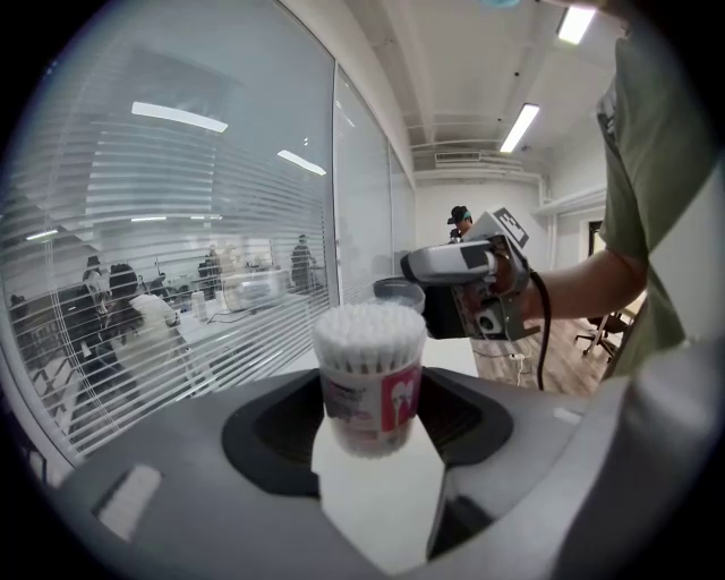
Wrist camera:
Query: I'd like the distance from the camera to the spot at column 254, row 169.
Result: 39.2 cm.
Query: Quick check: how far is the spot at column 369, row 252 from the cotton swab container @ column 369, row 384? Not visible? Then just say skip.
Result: Somewhere around 114.9 cm.
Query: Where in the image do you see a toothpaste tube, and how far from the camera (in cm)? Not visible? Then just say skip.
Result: skip
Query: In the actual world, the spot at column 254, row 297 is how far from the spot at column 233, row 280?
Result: That's roughly 8.0 cm.
